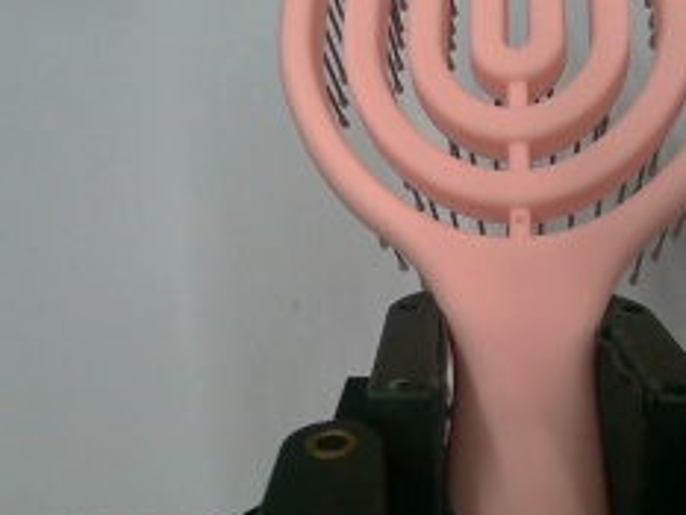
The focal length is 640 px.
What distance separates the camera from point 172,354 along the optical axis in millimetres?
202

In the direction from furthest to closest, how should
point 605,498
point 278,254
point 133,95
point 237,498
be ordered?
point 133,95 > point 278,254 > point 237,498 > point 605,498

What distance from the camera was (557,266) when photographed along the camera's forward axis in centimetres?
7.5

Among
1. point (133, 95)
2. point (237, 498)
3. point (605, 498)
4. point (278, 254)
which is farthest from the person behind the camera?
point (133, 95)

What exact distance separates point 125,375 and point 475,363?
0.152 m

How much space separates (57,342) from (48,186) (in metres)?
0.055

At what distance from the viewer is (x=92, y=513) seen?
18.6 centimetres

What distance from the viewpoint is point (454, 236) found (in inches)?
3.05

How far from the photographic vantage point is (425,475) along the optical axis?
63 mm

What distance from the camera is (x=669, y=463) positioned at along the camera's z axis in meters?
0.060

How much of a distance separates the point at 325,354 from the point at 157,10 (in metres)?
0.148

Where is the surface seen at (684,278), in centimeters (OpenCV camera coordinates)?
(11.1, 0.6, 19.4)

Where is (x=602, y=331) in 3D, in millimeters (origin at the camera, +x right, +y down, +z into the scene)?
(32, 9, 76)

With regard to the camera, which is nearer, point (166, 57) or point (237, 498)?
point (237, 498)

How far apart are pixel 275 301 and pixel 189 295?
0.087ft

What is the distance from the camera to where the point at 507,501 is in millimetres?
66

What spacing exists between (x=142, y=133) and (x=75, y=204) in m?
0.032

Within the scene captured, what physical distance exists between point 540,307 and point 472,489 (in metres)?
0.023

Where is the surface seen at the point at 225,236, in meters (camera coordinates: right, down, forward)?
(-0.037, -0.006, 0.216)

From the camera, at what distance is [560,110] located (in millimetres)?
77

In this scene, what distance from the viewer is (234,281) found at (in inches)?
8.24

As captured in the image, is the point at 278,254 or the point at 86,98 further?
the point at 86,98

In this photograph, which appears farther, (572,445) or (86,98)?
(86,98)
